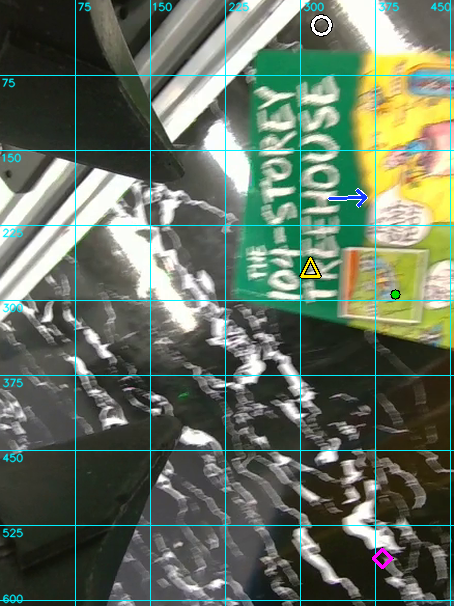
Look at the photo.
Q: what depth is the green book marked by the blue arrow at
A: approximately 198 mm
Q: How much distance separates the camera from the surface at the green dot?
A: approximately 207 mm
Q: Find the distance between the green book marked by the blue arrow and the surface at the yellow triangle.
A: approximately 45 mm
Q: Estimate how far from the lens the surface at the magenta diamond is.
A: approximately 283 mm
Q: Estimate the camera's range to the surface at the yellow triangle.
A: approximately 220 mm
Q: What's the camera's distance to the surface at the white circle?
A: approximately 205 mm
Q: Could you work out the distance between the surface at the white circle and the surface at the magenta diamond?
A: approximately 339 mm
